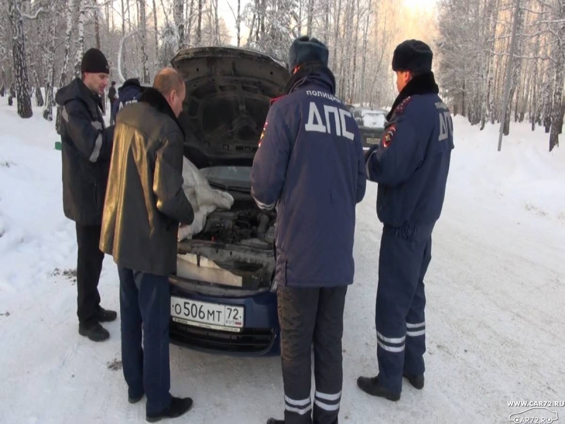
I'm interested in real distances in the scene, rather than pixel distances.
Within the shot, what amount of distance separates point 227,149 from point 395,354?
287 cm

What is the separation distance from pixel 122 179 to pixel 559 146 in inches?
657

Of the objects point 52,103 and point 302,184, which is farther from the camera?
point 52,103

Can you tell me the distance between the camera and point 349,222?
2330mm

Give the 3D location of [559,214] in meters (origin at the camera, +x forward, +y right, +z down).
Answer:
(7.79, 5.24, 0.04)

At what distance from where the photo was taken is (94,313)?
3.48 m

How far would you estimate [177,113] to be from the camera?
2.60 meters

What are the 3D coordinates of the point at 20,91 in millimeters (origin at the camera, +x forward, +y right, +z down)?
(16047, -10210, -4696)

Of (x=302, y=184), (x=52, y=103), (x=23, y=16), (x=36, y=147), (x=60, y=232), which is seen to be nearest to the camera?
(x=302, y=184)

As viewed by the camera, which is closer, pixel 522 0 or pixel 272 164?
pixel 272 164

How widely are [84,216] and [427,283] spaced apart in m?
3.57

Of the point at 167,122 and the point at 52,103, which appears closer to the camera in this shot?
the point at 167,122

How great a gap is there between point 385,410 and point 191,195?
216 cm

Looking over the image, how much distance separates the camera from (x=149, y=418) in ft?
8.34

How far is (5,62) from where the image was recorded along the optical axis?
1100 inches

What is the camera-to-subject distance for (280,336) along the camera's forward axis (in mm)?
2469

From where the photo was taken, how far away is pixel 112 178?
8.32 feet

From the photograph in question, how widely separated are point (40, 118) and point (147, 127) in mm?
18422

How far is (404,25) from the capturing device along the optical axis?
169ft

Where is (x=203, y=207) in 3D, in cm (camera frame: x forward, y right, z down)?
(353, -68, -4)

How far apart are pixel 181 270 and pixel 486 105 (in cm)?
2368

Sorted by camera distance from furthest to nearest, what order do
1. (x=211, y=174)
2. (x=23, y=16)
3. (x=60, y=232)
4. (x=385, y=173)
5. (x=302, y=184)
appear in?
(x=23, y=16)
(x=60, y=232)
(x=211, y=174)
(x=385, y=173)
(x=302, y=184)

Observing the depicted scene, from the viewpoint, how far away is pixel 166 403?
2578 mm
